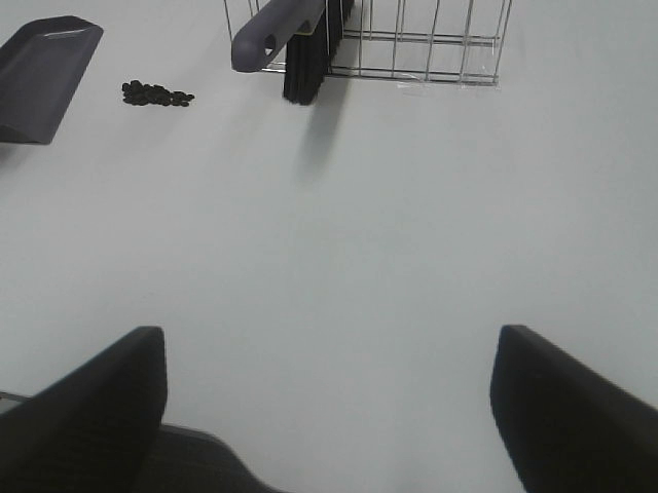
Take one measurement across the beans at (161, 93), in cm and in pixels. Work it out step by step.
Real span ≈ 7.7 cm
Edges: (122, 92), (192, 94)
Apparent span = sqrt((192 - 122)^2 + (94 - 92)^2) = 70 px
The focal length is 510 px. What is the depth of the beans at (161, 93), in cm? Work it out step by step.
Depth = focal length * real span / apparent span = 510 * 7.7 / 70 = 56.1 cm
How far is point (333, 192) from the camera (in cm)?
46.6
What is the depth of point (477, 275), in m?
0.40
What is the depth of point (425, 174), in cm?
47.7
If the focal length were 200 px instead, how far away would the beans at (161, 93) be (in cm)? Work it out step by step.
Depth = focal length * real span / apparent span = 200 * 7.7 / 70 = 22.0 cm
